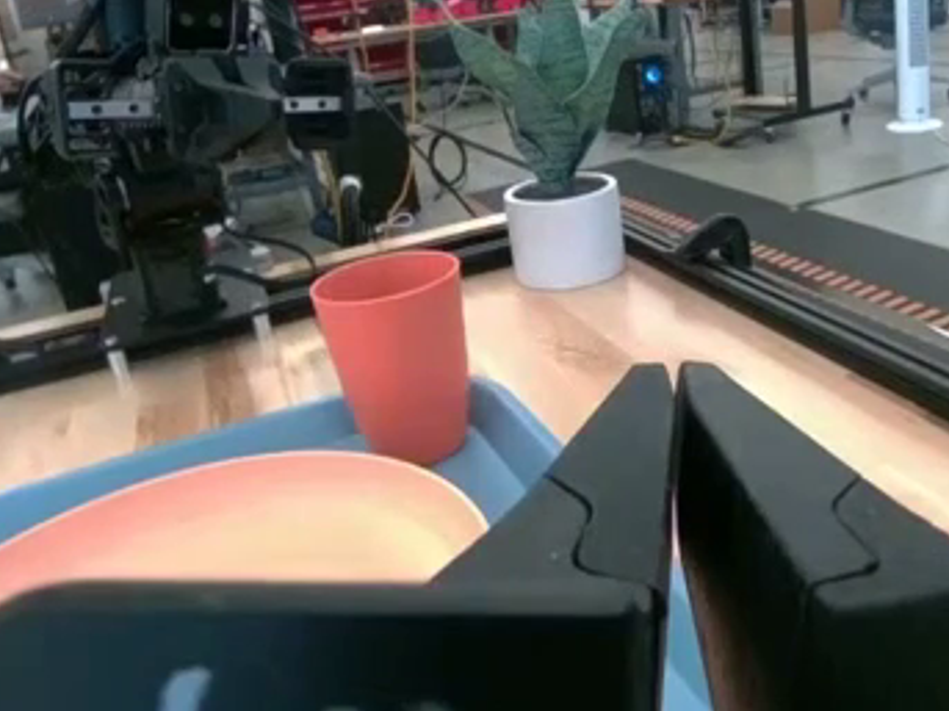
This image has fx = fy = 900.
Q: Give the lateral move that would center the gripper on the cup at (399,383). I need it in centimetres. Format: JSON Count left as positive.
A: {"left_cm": 10.7}
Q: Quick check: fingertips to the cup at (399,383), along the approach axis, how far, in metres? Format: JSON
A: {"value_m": 0.319}
